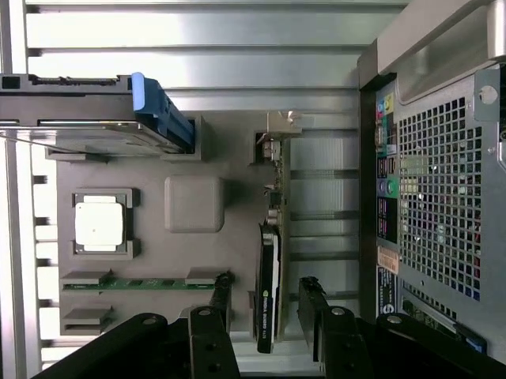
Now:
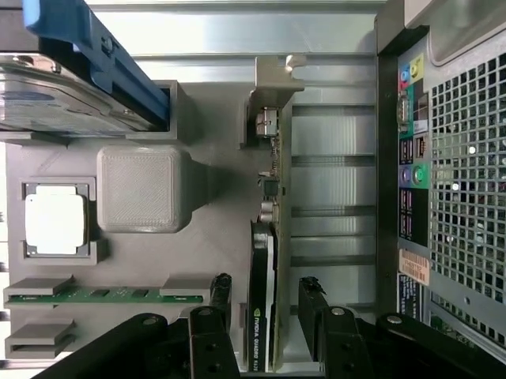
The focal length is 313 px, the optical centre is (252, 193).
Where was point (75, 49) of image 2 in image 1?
[154, 116]
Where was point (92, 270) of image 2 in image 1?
[127, 264]
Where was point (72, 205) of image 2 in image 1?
[113, 211]
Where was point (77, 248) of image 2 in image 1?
[117, 246]
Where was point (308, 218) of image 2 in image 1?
[304, 221]
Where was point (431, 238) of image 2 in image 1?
[399, 236]
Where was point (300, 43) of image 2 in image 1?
[297, 79]
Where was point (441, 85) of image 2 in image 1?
[405, 120]
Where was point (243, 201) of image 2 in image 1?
[251, 208]
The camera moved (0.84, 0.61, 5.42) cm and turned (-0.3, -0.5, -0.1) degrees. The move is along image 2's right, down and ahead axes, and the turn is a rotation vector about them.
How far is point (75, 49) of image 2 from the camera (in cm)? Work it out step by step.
In image 1: (154, 116)
Lens distortion: small
Corrected for the turn = (154, 116) rotated by (0.3, 0.5, 0.1) degrees = (157, 114)
Shift in x = 157 − 75 = 82 px
Pixels from centre = 157 − 252 = -95 px
Depth = (focal length × move right − pixels from centre × move ahead) / shift = (313 × 0.84 − (-95) × 5.42) / 82 = (262.92 − (-514.9)) / 82 = 777.82 / 82 = 9.5 cm
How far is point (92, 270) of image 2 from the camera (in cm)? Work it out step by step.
In image 1: (127, 264)
Lens distortion: small
Corrected for the turn = (127, 264) rotated by (0.3, 0.5, 0.1) degrees = (130, 262)
Shift in x = 130 − 92 = 38 px
Pixels from centre = 130 − 252 = -122 px
Depth = (focal length × move right − pixels from centre × move ahead) / shift = (313 × 0.84 − (-122) × 5.42) / 38 = (262.92 − (-661.24)) / 38 = 924.16 / 38 = 24.3 cm
